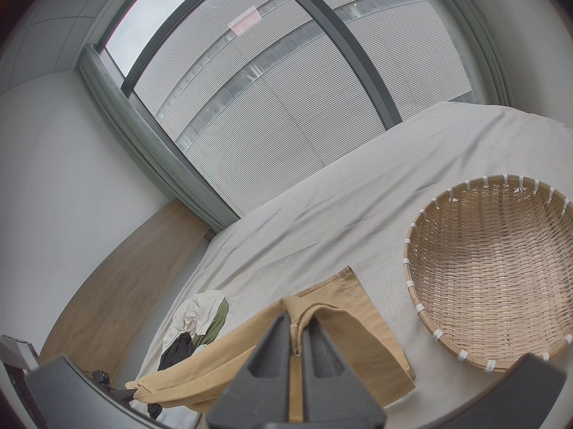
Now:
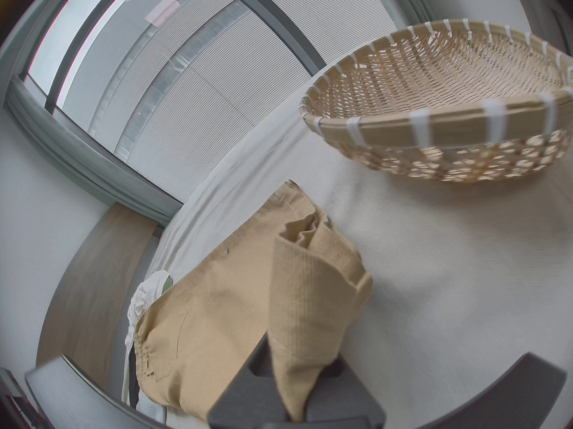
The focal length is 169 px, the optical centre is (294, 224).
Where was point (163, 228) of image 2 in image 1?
[214, 235]
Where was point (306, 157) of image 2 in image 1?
[384, 261]
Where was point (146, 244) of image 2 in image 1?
[196, 245]
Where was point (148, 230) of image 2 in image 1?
[200, 232]
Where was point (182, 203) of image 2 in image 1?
[238, 217]
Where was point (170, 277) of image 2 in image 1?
[226, 301]
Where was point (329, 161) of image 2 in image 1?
[403, 279]
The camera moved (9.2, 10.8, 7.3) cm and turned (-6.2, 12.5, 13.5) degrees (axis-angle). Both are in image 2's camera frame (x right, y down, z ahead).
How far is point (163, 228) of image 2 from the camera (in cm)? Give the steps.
Match in image 1: (214, 235)
Lens distortion: too large to triangulate
Depth ≈ 116.8 cm
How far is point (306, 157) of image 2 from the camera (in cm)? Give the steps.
Match in image 1: (384, 261)
Lens distortion: too large to triangulate
Depth ≈ 25.6 cm
